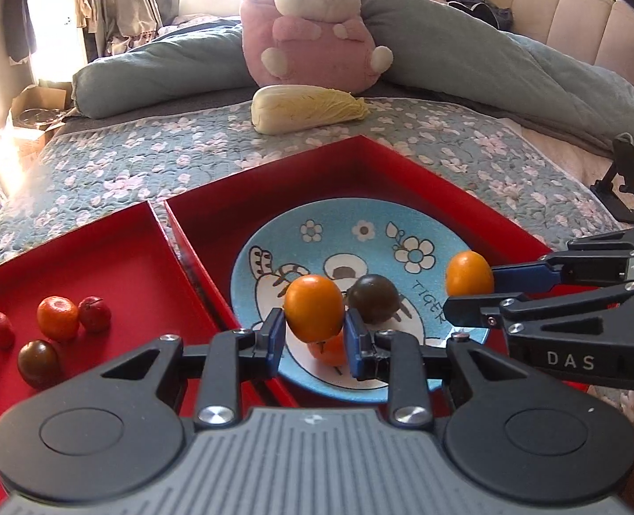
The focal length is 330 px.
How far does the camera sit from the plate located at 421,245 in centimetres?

Close to 30.3 centimeters.

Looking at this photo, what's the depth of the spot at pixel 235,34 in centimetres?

Approximately 65.2 centimeters.

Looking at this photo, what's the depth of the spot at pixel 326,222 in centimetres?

Estimated at 31.8 centimeters.

